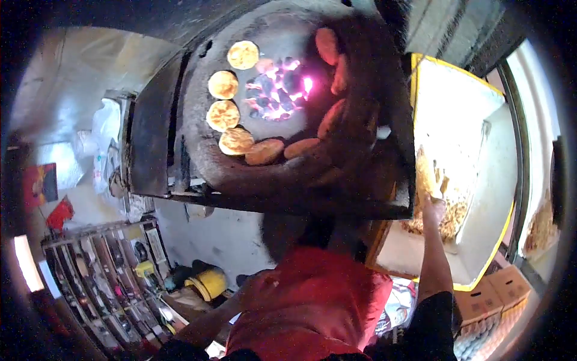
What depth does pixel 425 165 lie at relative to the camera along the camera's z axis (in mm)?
471

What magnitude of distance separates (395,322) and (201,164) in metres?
1.142

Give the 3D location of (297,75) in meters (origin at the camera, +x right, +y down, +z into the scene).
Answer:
(0.037, -0.299, 0.450)

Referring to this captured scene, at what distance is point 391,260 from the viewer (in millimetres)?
433

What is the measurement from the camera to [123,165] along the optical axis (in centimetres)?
76.7

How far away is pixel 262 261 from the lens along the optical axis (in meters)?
1.339

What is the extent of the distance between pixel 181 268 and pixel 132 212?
89.7cm

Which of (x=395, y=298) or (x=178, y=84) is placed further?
(x=395, y=298)

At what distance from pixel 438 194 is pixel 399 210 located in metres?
0.340

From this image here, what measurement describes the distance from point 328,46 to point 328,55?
2.7 centimetres

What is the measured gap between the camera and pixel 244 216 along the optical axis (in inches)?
50.11

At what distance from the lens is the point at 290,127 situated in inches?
19.45

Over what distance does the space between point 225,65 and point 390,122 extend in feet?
1.816

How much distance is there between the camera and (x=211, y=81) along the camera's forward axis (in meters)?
0.493

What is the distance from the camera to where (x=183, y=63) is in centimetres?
51.2

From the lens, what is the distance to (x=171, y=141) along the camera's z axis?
520mm

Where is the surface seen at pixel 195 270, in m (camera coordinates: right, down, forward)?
(-0.957, 0.938, 1.677)

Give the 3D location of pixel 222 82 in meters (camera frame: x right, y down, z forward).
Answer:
(-0.199, -0.325, 0.507)

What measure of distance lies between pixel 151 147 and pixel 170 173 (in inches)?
8.48
